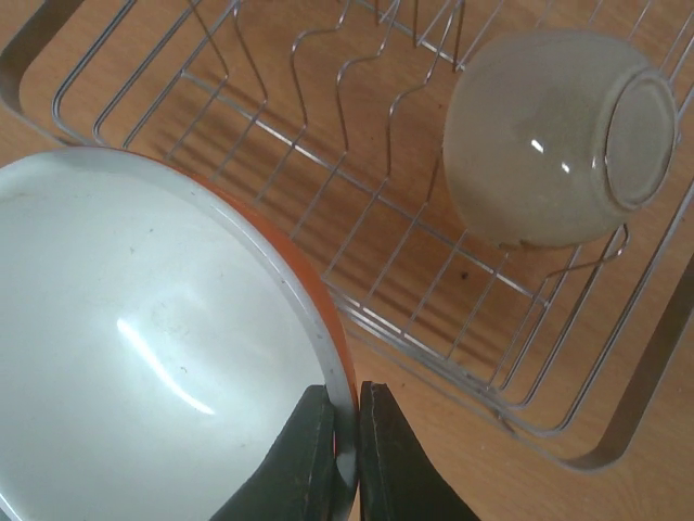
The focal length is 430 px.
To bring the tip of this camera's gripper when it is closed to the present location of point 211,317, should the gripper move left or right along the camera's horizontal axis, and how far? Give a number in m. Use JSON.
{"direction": "left", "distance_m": 0.043}

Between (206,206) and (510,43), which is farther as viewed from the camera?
(510,43)

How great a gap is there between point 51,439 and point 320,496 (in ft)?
0.363

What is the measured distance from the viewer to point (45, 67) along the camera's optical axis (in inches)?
11.36

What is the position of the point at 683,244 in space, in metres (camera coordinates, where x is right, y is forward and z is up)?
(0.248, 0.308, 0.009)

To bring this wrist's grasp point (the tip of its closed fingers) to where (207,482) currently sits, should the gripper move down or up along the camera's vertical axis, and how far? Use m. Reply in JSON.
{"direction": "down", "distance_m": 0.037}

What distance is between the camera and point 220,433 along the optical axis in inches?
5.49

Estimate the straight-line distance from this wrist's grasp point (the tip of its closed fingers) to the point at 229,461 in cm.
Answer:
6.4

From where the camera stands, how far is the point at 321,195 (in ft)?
0.957

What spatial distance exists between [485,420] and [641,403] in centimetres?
11.7

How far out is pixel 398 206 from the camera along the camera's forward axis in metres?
0.295

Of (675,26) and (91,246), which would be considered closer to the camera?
(91,246)

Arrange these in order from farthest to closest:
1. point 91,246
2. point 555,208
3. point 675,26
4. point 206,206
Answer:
1. point 675,26
2. point 555,208
3. point 91,246
4. point 206,206

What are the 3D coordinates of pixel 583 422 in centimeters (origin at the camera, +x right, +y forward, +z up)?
(16.2, 28.5, -11.2)

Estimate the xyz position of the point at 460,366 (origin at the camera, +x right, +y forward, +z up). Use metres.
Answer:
(0.078, 0.283, -0.072)

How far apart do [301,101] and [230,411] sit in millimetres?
225

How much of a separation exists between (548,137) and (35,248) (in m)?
0.185

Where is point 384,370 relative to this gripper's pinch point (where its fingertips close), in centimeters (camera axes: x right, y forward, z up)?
(2.6, 18.4, -4.0)

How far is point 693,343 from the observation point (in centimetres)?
29.8

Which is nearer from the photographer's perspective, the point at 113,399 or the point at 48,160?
the point at 48,160

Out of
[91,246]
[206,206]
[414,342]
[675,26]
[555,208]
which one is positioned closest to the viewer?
[206,206]

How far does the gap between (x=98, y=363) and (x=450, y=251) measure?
0.222 metres

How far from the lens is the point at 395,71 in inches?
12.13

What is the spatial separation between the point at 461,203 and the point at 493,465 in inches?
7.10

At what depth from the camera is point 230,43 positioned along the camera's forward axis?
301mm

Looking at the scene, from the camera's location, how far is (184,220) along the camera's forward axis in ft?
0.381

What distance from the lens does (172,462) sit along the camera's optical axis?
0.136 meters
